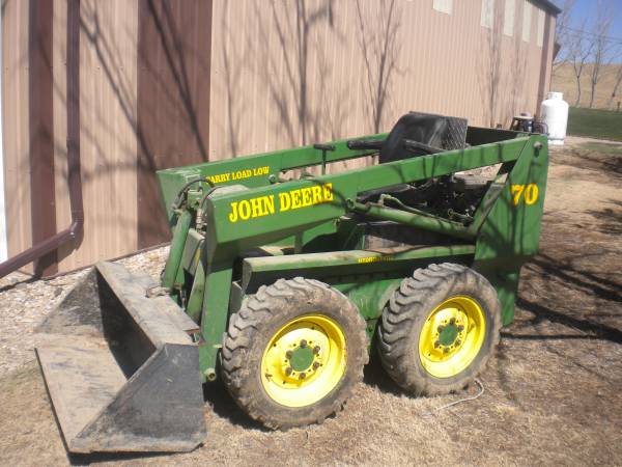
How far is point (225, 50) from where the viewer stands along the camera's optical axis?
25.3 ft

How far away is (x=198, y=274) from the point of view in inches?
160

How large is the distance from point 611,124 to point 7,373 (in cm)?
3177

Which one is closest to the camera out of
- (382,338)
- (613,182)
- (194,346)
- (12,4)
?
(194,346)

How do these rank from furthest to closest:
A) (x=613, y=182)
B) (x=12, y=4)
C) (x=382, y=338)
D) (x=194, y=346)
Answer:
(x=613, y=182), (x=12, y=4), (x=382, y=338), (x=194, y=346)

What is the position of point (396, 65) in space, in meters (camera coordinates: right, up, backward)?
(1.42, 2.78, -11.62)

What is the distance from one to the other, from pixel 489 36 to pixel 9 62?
40.9 ft

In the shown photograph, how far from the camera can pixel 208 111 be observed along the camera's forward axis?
763 cm

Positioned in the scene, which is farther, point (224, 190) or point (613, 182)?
point (613, 182)

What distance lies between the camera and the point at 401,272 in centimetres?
436

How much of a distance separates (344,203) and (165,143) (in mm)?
3668

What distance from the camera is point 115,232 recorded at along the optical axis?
21.9 feet

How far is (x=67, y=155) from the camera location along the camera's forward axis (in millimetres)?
6090

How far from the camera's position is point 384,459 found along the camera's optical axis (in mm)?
3621

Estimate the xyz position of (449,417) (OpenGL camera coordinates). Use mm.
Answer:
(810, -1077, -4098)

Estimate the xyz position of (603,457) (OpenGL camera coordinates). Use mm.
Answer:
(1570, -1197, -3752)

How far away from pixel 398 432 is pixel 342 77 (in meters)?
7.01

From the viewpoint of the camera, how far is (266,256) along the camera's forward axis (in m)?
4.00

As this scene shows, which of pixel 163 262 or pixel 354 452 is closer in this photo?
pixel 354 452

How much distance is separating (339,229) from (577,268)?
3542mm

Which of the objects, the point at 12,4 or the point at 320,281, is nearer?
the point at 320,281

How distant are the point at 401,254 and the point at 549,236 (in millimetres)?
5131

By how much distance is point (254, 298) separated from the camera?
3.63 meters
